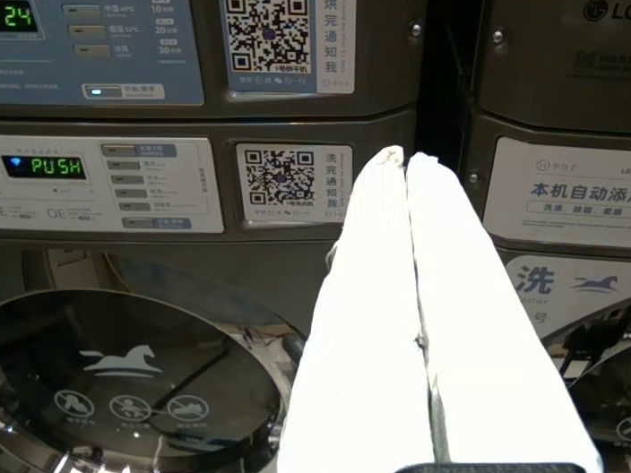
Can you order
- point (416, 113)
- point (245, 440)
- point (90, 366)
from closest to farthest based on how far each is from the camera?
point (416, 113) < point (90, 366) < point (245, 440)

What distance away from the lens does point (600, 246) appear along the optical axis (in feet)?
1.746

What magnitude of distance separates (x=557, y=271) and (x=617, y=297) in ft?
0.235

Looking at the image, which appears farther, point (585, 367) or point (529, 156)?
point (585, 367)

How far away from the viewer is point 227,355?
0.702m

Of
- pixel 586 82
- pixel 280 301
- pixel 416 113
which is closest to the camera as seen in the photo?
pixel 586 82

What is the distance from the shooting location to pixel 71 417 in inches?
32.17

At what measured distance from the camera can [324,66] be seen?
451 mm

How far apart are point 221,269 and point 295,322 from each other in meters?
0.109

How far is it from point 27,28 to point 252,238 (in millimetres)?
254

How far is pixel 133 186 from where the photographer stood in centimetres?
52.9

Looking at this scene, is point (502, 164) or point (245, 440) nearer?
point (502, 164)

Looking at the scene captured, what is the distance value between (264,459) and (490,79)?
0.620 meters

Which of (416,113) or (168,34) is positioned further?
(416,113)

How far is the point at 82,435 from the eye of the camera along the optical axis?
842 millimetres

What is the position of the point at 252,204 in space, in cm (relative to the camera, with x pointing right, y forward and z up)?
(-5.7, 54.2, 3.0)

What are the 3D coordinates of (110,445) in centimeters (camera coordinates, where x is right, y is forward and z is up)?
(-28.3, 84.9, -29.0)

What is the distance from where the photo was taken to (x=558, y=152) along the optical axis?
0.475 metres

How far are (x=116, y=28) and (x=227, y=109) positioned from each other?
10.0 centimetres

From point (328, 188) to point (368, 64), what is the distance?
0.404ft

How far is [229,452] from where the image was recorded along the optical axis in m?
0.844

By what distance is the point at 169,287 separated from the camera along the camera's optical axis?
0.629 m

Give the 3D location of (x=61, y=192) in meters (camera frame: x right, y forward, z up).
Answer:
(-0.225, 0.537, 0.040)
